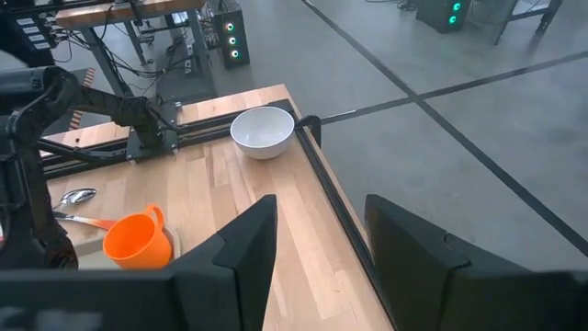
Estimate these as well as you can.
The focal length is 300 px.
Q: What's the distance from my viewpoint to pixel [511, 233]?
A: ~153.4 centimeters.
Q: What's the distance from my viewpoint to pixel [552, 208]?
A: ~163.3 centimeters.
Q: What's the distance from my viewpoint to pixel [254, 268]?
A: ~7.7 centimeters.
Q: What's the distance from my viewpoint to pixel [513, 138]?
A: ~205.1 centimeters.
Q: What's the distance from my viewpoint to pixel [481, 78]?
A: ~261.2 centimeters.
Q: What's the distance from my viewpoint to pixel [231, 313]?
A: ~6.0 centimeters.
